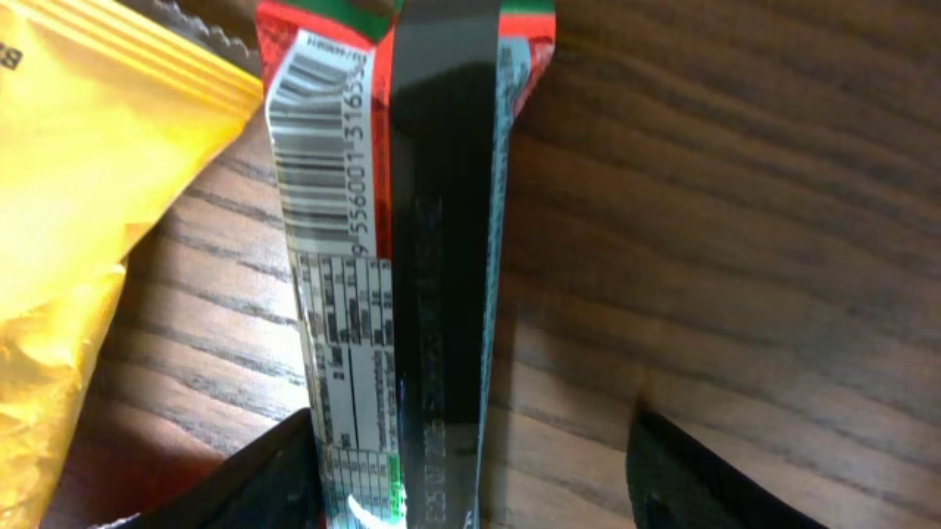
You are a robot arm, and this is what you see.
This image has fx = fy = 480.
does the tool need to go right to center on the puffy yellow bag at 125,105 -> No.
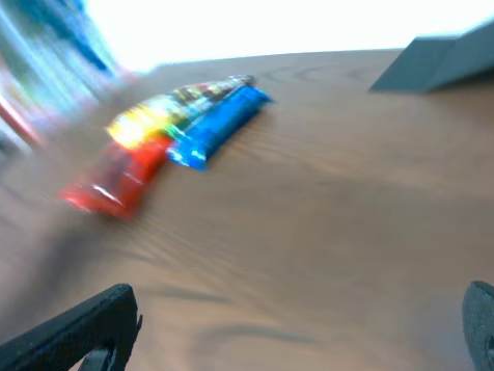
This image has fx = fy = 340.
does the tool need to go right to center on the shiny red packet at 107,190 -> No.
